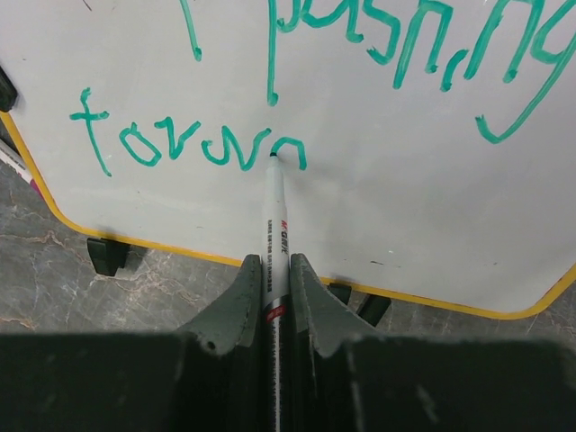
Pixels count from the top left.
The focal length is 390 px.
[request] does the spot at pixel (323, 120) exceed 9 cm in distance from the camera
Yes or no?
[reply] Yes
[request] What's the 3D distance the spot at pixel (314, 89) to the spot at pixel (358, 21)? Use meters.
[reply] 0.030 m
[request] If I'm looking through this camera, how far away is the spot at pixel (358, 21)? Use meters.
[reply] 0.134 m
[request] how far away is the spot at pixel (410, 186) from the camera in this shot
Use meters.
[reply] 0.177 m
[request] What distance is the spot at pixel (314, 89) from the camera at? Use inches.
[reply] 6.1 in
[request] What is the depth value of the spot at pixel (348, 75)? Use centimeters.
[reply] 14.8 cm
